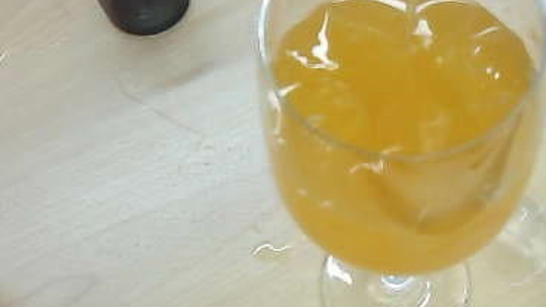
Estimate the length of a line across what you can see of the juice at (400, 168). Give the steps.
Real size ~ 7.2 cm
Endpoints: (394, 273), (411, 13)
Size in the image = sqrt((411 - 394)**2 + (273 - 13)**2) = 261 px
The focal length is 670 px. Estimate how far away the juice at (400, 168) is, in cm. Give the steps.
Distance from the camera = focal length * real size / size in the image = 670 * 7.2 / 261 = 18.5 cm
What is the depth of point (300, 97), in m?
0.173
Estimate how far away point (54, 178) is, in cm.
36.0
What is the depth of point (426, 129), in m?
0.174
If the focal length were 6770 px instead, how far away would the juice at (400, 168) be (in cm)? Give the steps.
Distance from the camera = focal length * real size / size in the image = 6770 * 7.2 / 261 = 186.8 cm
